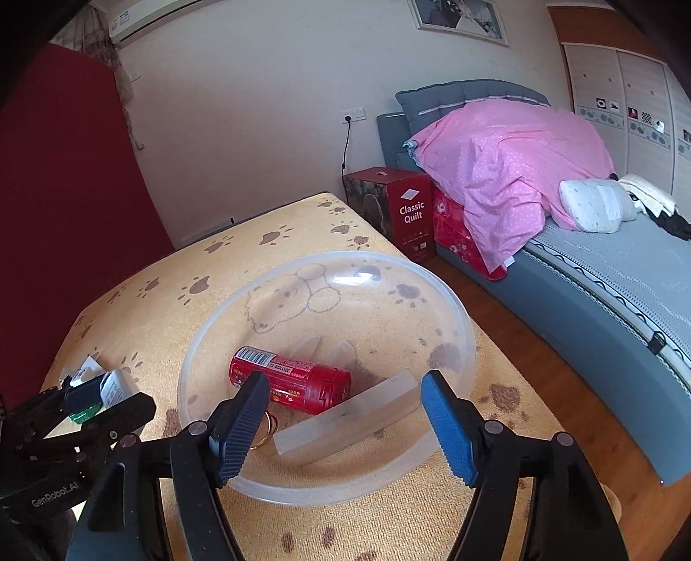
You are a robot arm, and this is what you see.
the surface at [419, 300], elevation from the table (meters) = 0.000
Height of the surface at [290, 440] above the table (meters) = 0.030
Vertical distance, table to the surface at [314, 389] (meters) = 0.029
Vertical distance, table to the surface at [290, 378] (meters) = 0.031
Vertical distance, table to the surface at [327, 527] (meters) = 0.000
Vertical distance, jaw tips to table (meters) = 0.053
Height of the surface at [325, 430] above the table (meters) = 0.029
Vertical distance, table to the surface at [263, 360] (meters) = 0.033
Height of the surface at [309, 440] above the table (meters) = 0.030
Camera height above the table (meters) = 0.164
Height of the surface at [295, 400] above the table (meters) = 0.023
